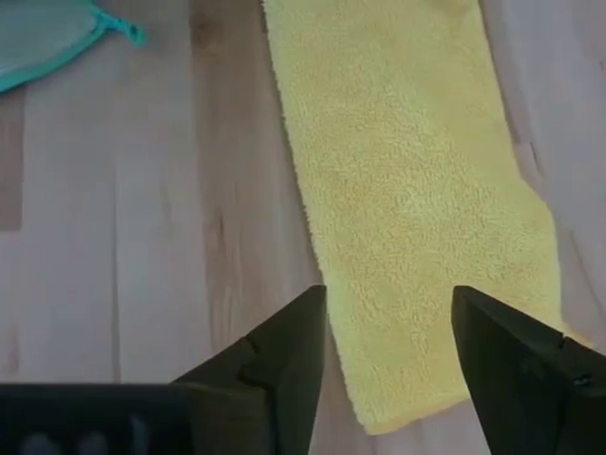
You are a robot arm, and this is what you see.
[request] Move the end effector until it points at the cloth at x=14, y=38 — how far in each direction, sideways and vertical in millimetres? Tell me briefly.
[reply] 195 millimeters left and 75 millimeters up.
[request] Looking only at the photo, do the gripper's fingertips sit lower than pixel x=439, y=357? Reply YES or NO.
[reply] NO.
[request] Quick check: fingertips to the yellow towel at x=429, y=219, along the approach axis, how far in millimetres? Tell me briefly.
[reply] Approximately 131 millimeters.
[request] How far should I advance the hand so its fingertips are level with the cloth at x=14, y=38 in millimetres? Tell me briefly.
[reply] Around 148 millimeters forward.
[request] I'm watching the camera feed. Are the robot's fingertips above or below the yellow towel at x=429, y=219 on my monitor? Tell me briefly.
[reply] In the frame, the robot's fingertips are below the yellow towel at x=429, y=219.
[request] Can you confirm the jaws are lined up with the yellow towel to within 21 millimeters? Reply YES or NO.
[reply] NO
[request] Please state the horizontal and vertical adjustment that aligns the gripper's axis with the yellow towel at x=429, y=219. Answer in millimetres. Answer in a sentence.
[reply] The gripper should go 35 millimeters right and 23 millimeters down.
